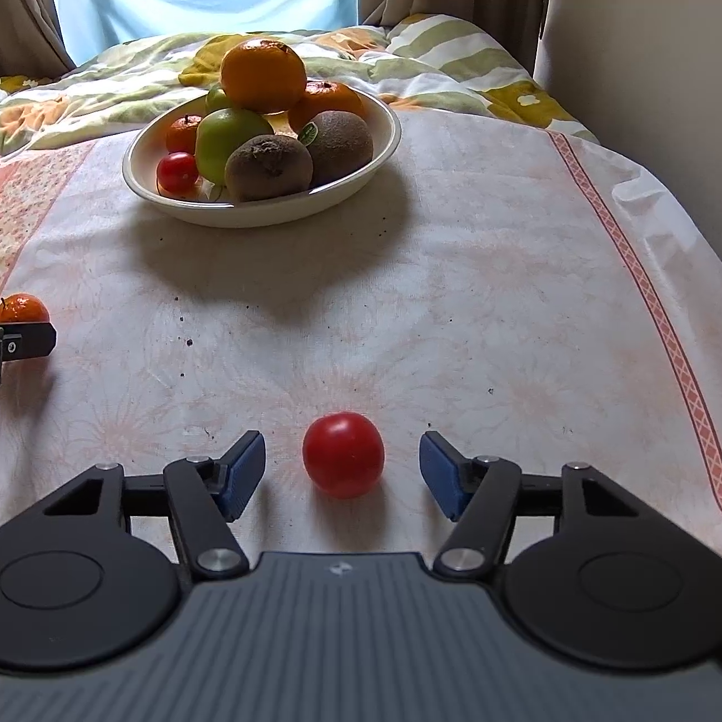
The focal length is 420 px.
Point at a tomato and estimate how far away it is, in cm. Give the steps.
Position in the image: (341, 455)
Opposite edges: (303, 465), (383, 445)
Apparent size = sqrt((383 - 303)^2 + (465 - 445)^2) = 82 px
Real size ≈ 3.1 cm
Depth = focal length * real size / apparent size = 420 * 3.1 / 82 = 15.9 cm
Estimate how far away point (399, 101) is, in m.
0.708
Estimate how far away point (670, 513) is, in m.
0.143
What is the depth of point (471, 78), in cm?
81.8
